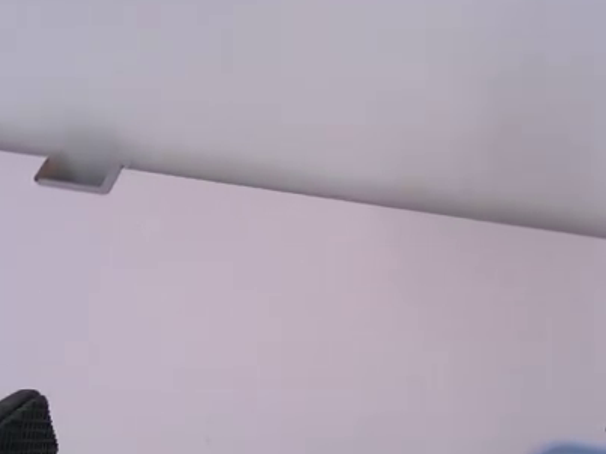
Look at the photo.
**What depth does the camera see the point at (370,26) at? Use m.**
about 0.383 metres

**Compute the norm of the vector from the point at (388,373) to the point at (530,388). Use m.**
about 0.093 metres

**Which of the two, the point at (530,388) or the point at (396,125), is further from the camera?**
the point at (396,125)

